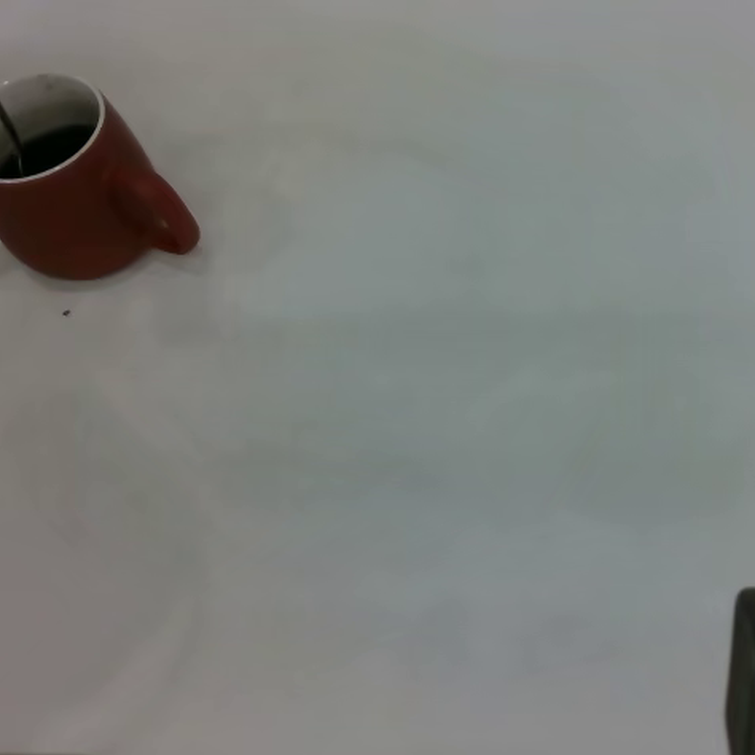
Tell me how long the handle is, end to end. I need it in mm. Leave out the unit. 62
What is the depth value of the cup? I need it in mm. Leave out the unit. 536
